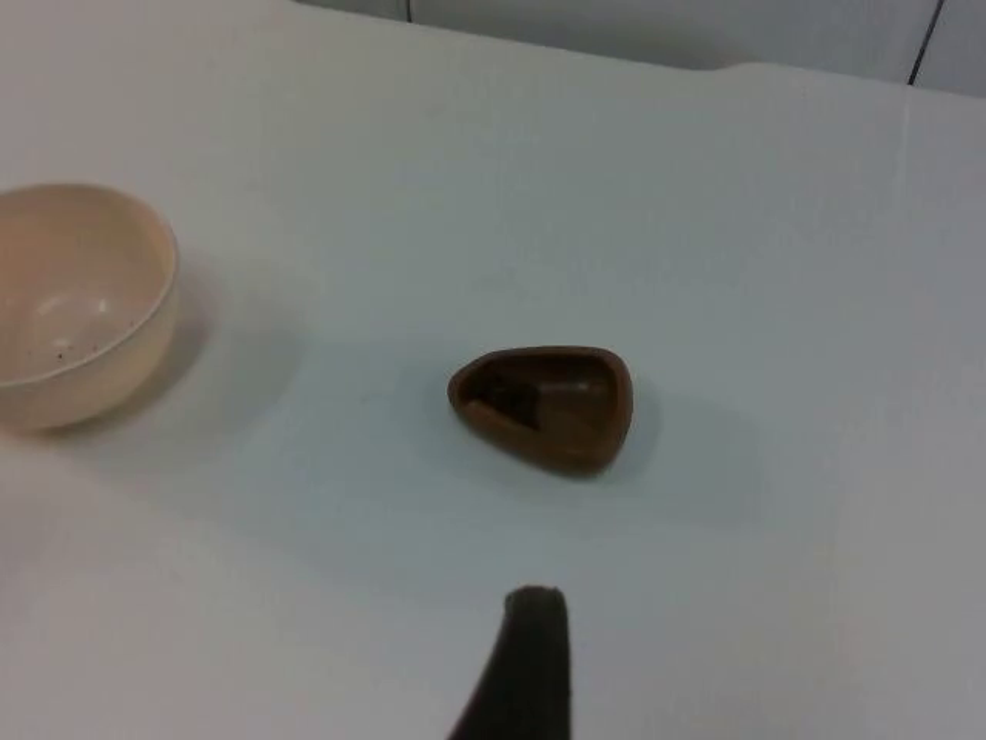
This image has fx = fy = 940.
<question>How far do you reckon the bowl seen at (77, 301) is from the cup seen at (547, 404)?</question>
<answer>27.3cm</answer>
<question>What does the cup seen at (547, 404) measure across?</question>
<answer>9.0cm</answer>
